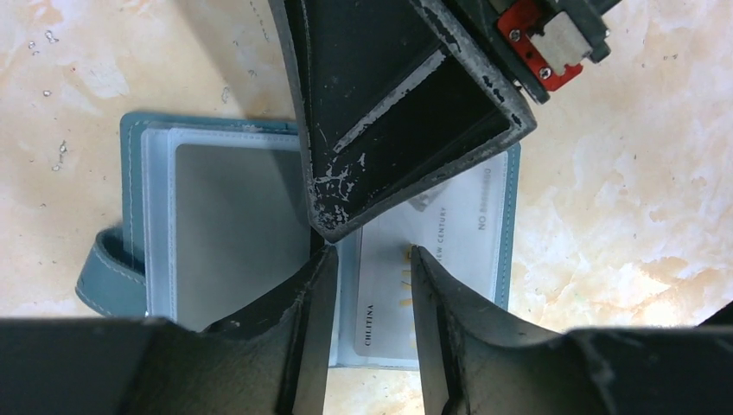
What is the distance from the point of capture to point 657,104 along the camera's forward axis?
0.588 feet

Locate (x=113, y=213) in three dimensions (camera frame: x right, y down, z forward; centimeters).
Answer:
(-9.8, 0.2, 13.9)

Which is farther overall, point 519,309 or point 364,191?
point 519,309

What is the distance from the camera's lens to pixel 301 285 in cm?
10.1

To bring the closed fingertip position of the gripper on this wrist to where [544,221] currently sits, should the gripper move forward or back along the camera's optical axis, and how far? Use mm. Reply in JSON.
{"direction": "forward", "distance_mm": 27}

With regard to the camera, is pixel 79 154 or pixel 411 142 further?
pixel 79 154

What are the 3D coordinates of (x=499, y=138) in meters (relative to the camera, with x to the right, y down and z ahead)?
(0.028, -0.015, 0.083)

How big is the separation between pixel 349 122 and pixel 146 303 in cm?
10.9

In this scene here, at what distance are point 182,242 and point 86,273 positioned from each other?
0.121 feet

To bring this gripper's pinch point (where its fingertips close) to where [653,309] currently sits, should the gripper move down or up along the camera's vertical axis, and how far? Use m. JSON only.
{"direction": "down", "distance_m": 0.035}

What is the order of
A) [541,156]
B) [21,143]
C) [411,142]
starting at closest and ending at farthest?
[411,142] → [21,143] → [541,156]

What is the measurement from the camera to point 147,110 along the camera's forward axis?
13.7cm

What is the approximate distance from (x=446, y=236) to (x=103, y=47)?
0.147m

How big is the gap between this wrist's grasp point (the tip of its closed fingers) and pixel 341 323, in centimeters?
3.5

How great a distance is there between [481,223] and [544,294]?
5.5cm

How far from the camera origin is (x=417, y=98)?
8.9 centimetres

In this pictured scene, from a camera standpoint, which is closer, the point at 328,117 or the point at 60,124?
the point at 328,117

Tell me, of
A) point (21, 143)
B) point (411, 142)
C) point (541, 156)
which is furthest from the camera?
point (541, 156)

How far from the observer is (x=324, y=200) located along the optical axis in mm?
120

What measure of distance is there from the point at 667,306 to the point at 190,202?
0.241 metres

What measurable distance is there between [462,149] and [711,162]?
18.4cm

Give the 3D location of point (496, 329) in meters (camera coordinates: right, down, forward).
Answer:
(0.024, 0.023, 0.071)

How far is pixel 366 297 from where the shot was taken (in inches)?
6.23

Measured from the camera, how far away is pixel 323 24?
0.091 meters

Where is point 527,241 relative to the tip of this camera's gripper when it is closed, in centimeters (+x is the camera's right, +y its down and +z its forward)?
(7.3, -0.3, 2.7)

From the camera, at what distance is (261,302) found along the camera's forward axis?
0.297 feet

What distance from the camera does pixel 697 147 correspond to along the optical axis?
0.616 ft
